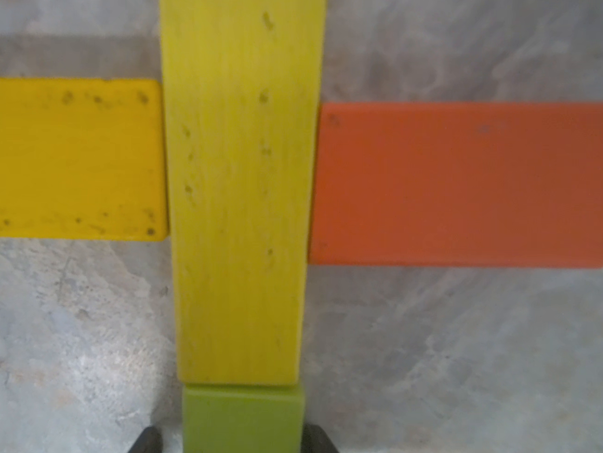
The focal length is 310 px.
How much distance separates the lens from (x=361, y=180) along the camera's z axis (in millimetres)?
67

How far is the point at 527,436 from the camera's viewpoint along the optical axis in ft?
0.350

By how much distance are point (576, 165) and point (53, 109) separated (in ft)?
0.331

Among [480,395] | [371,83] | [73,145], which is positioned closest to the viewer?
[73,145]

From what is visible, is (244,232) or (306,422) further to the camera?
(306,422)

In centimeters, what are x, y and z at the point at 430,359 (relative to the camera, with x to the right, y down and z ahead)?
(3.5, 3.6, 9.6)

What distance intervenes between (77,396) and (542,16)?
0.145 meters

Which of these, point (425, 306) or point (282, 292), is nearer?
point (282, 292)

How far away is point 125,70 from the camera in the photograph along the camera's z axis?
0.067m

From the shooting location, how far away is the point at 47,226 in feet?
0.186

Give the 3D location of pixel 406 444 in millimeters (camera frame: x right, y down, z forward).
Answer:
(32, 63, 101)

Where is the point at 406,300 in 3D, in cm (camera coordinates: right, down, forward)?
(2.7, 1.9, 9.1)

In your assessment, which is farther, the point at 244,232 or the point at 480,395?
the point at 480,395

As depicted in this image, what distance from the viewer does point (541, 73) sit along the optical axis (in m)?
0.086

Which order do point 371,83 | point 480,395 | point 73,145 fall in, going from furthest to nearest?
point 480,395, point 371,83, point 73,145

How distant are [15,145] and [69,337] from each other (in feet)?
0.166

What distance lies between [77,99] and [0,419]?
0.317ft

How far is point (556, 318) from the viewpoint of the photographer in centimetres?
9.9

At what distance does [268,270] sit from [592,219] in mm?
65

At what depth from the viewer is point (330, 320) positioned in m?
0.088

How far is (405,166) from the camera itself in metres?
0.068

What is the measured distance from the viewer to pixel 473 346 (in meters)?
0.097
